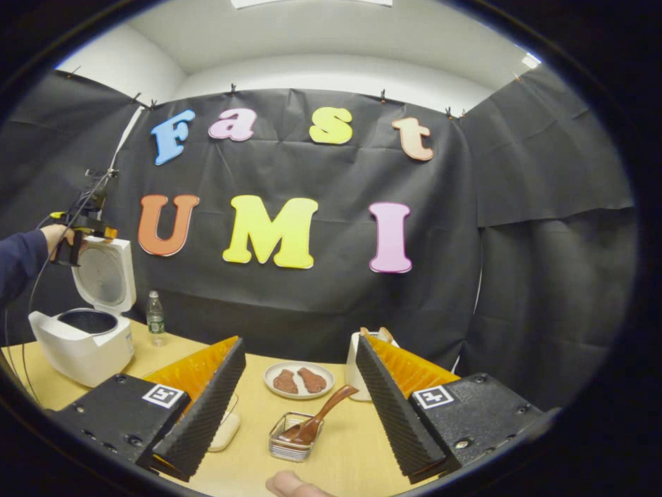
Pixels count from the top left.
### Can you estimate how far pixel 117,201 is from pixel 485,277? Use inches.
67.7 in

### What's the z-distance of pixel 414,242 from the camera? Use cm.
88.9 cm

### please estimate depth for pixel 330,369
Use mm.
662 mm

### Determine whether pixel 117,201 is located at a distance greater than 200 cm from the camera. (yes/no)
no

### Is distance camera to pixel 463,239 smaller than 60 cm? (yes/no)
no

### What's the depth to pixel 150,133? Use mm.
738 mm

